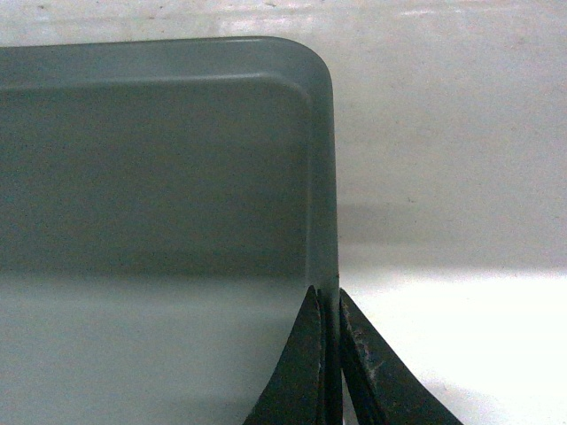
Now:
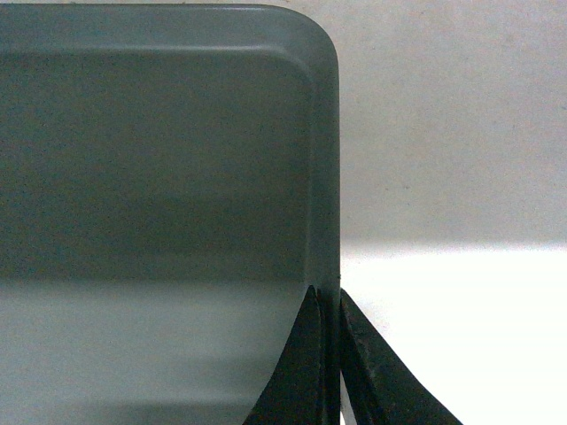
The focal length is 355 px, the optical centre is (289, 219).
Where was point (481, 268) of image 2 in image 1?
[507, 292]
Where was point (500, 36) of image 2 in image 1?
[509, 38]
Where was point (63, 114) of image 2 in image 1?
out of view
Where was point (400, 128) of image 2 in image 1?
[402, 131]
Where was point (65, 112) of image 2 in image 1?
out of view
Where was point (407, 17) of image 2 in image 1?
[406, 20]
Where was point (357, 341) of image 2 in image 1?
on the gripper
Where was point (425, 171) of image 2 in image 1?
[432, 177]
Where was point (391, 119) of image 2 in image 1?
[390, 122]
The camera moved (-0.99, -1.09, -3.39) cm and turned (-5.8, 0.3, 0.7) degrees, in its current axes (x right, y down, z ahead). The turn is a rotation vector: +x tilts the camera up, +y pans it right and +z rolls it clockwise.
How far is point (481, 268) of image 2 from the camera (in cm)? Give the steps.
In image 1: (507, 292)
Lens distortion: small
Without the rotation = (507, 292) rotated by (5.8, -0.3, -0.7) degrees = (502, 252)
Shift in x = 502 - 481 = 21 px
Pixels from centre = 502 - 289 = 213 px
Depth = (focal length * move right - pixels from centre * move ahead) / shift = (355 * (-0.99) - 213 * (-3.39)) / 21 = (-351.45 - (-722.07)) / 21 = 370.62 / 21 = 17.6 cm
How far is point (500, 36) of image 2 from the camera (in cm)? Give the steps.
In image 1: (509, 38)
Lens distortion: small
Without the rotation = (509, 38) rotated by (5.8, -0.3, -0.7) degrees = (517, -12)
Shift in y = -12 - 36 = -48 px
Pixels from centre = -12 - 219 = -231 px
Depth = (focal length * move down - pixels from centre * move ahead) / shift = (355 * (-1.09) - (-231) * (-3.39)) / (-48) = (-386.95 - 783.09) / (-48) = -1170.04 / (-48) = 24.4 cm
